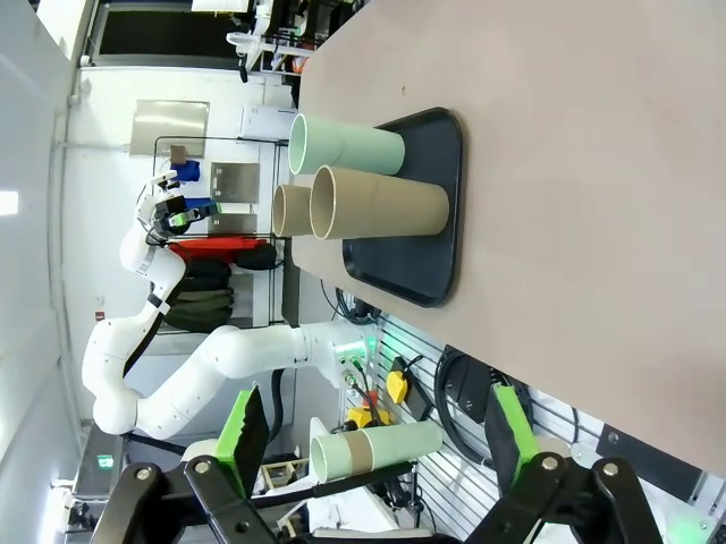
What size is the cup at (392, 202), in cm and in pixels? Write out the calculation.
Real span ≈ 17.2 cm
Opposite edges: (310, 202), (448, 202)
Span in pixels = 448 − 310 = 138 px
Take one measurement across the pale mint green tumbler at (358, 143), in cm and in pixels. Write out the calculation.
Real span ≈ 17.0 cm
Opposite edges: (289, 143), (403, 143)
Span in pixels = 403 − 289 = 114 px
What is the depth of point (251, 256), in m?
4.002
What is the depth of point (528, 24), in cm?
35.4
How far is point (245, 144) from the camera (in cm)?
407.4
